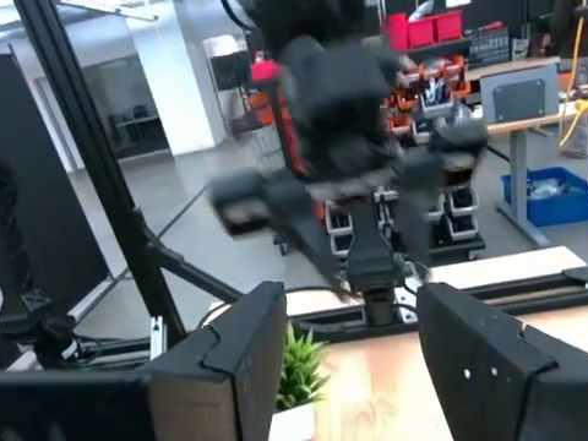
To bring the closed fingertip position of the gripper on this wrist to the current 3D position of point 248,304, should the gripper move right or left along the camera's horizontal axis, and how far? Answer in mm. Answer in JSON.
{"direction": "left", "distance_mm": 26}

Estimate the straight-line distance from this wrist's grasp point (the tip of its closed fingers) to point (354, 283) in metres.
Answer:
0.530

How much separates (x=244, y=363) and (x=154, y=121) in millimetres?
5801

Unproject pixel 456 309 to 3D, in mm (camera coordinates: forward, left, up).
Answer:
(81, -34, -19)

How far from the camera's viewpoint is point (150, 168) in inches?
217.08

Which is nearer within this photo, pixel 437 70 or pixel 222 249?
pixel 437 70

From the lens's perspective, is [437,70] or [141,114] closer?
[437,70]

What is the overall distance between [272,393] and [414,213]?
19.6cm

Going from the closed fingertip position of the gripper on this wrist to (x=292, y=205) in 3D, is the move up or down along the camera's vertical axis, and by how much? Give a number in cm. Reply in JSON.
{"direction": "up", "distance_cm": 2.9}

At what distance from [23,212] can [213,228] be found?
1.554 meters

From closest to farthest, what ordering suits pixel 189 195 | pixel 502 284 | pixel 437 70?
pixel 502 284 → pixel 437 70 → pixel 189 195

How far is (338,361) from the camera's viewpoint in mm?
636

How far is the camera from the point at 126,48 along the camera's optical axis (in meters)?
5.089

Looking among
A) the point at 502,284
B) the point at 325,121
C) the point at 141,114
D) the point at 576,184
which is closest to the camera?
the point at 325,121

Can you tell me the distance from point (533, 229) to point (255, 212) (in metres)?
2.673

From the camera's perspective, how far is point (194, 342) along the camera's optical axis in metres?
0.068

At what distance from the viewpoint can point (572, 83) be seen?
6.904 ft

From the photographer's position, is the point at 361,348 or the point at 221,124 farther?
the point at 221,124

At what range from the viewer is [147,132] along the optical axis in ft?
17.863

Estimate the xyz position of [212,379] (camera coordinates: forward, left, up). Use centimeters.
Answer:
(5.4, 1.1, -2.2)

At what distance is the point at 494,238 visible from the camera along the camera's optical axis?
2.498 meters

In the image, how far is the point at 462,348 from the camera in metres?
0.078

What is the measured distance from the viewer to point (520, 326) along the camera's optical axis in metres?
0.072

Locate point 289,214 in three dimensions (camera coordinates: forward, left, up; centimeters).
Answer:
(24.4, 0.2, 0.3)

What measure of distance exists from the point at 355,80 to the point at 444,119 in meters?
2.050

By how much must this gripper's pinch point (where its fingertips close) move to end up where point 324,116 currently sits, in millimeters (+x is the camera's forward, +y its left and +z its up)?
(127, -2, 81)

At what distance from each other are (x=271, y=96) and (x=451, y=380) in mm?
2707
